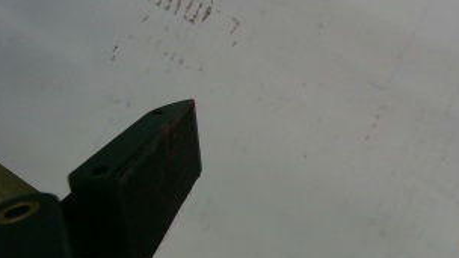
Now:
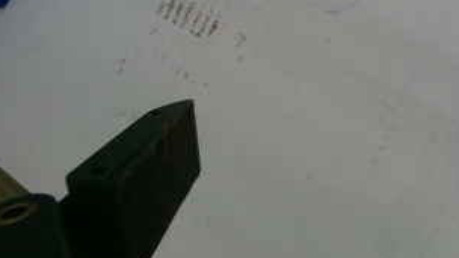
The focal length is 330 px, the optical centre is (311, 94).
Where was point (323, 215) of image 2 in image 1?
[319, 190]
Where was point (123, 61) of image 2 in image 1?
[115, 47]
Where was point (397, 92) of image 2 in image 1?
[387, 74]
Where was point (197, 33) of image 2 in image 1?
[190, 20]
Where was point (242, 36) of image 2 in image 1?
[236, 22]
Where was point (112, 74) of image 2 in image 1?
[105, 61]
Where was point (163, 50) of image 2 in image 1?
[157, 36]
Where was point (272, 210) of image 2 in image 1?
[270, 188]
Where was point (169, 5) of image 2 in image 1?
out of view
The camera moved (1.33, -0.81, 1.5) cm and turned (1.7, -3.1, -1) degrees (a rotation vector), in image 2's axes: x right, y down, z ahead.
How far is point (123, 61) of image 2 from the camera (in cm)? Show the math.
Match in image 1: (115, 47)
Lens distortion: small
With the camera's turn undone = (115, 47) rotated by (-1.7, 3.1, 1) degrees = (140, 55)
Shift in x = 140 − 123 = 17 px
Pixels from centre = 140 − 311 = -171 px
Depth = (focal length × move right − pixels from centre × move ahead) / shift = (330 × 1.33 − (-171) × 1.5) / 17 = (438.9 − (-256.5)) / 17 = 695.4 / 17 = 40.9 cm
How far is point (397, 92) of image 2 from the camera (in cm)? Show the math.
Match in image 1: (387, 74)
Lens distortion: small
With the camera's turn undone = (387, 74) rotated by (-1.7, 3.1, 1) degrees = (406, 85)
Shift in x = 406 − 397 = 9 px, too small to triangulate
Depth by eye ≈ 33.7 cm
